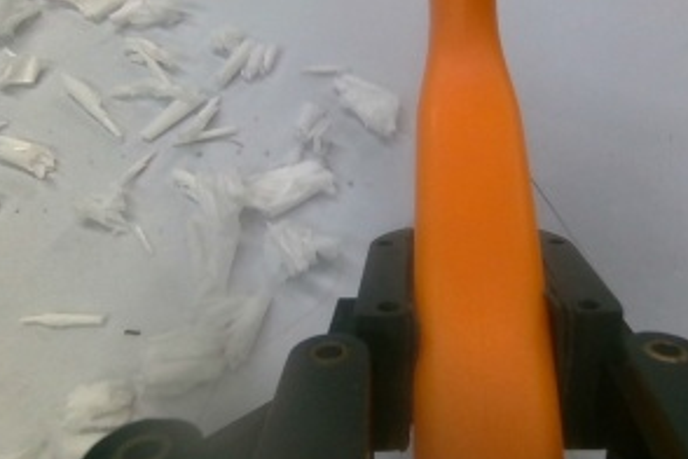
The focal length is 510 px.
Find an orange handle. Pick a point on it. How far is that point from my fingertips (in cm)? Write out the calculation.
Where the fingertips would meet: pixel (460, 270), depth ≈ 11.2 cm
Orange handle: pixel (487, 434), depth ≈ 7.2 cm
Forward = object depth - fingertip depth = 7.2 - 11.2 = -4.0 cm
Right of the fingertips ≈ 0.1 cm
Down from the fingertips ≈ 2.1 cm
Distance = √(forward² + right² + down²) = √((-4.0)² + 0.1² + 2.1²) = 4.5 cm
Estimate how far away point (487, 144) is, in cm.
9.1
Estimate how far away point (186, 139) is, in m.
0.191
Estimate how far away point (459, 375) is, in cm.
7.6
